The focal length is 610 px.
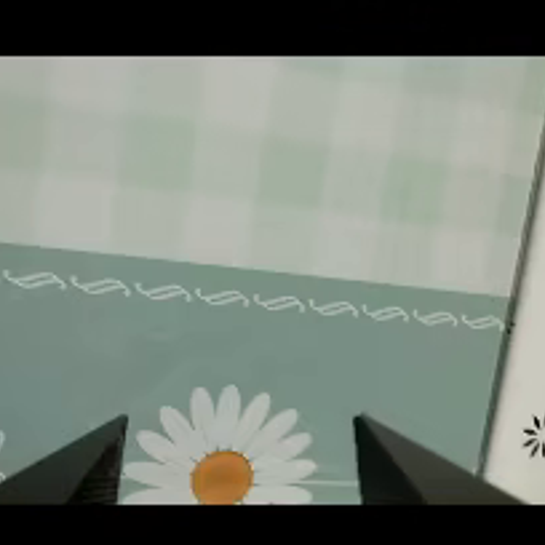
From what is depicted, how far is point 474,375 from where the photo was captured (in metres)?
0.416

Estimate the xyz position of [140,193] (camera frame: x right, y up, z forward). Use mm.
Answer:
(-74, 44, 345)

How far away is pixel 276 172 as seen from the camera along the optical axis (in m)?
0.366

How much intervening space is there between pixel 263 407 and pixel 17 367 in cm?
14.6

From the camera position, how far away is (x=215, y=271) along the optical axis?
360 millimetres

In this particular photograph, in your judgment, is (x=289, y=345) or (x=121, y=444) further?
(x=289, y=345)

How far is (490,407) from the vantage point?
422mm

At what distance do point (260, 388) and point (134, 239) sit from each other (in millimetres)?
118

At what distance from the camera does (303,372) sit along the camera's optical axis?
0.380 meters

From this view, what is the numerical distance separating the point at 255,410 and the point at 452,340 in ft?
0.459

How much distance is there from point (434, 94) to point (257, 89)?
111mm

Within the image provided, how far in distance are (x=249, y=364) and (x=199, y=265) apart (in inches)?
2.67

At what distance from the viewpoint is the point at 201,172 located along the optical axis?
1.160ft

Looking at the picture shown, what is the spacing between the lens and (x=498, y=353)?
42.0 cm

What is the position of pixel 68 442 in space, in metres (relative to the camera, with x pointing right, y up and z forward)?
(-0.117, -0.097, 0.340)

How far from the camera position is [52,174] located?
1.085 ft

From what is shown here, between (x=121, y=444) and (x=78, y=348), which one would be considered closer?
(x=121, y=444)

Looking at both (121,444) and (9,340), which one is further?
(9,340)

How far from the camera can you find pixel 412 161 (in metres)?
0.390

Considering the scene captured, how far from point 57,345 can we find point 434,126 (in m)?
0.262

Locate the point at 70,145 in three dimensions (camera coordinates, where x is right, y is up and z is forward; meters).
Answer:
(-0.110, 0.069, 0.332)
